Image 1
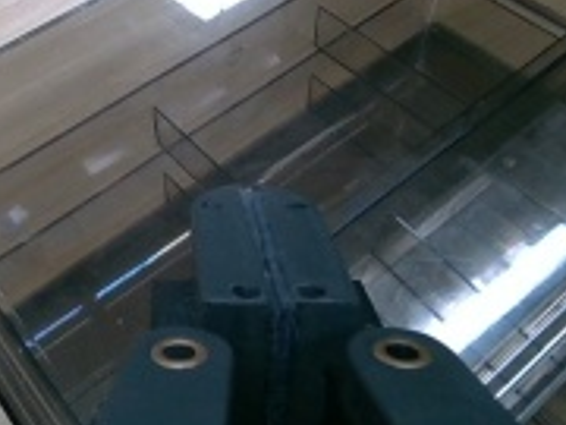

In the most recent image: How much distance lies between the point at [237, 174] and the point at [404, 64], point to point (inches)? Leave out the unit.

3.6

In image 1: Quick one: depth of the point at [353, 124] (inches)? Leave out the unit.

10.7

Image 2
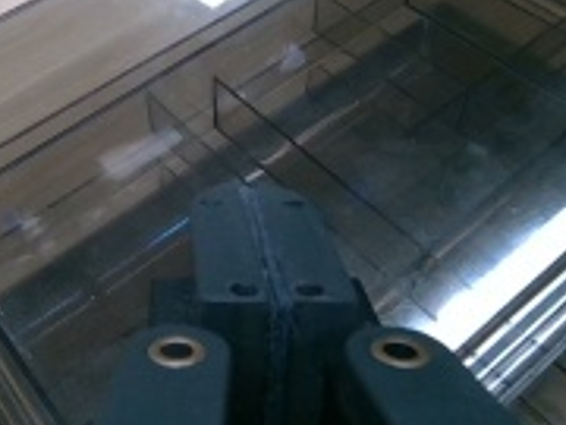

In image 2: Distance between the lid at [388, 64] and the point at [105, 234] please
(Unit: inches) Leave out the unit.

5.1

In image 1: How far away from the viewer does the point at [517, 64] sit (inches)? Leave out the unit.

11.3

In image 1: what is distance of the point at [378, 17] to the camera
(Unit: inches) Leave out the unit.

10.6

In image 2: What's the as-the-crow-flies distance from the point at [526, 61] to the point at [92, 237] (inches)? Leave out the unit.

7.1

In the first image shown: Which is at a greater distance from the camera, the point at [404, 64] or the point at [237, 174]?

point at [404, 64]

